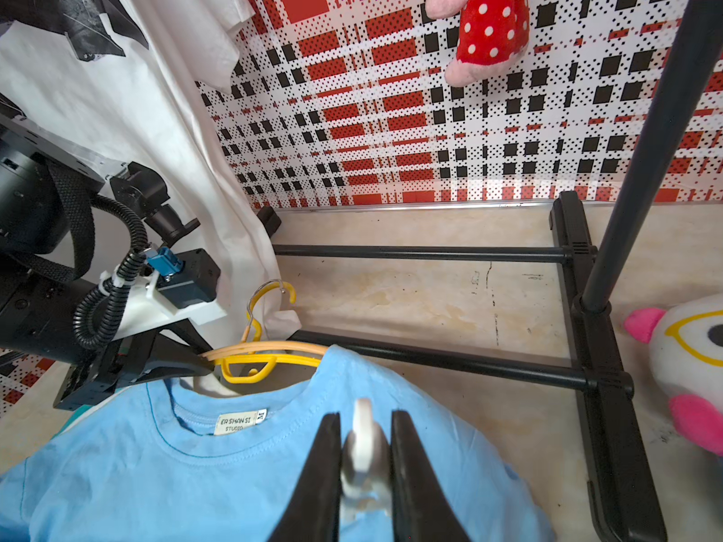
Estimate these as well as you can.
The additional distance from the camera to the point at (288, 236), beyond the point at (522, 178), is 10.9cm.
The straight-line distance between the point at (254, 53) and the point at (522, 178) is 50.1cm.
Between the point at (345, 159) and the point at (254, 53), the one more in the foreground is the point at (254, 53).
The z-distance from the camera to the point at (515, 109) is 45.3cm.
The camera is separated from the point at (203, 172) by 38.9cm.
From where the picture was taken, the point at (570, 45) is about 37.9cm away.
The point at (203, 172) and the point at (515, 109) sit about 45.4cm from each other.
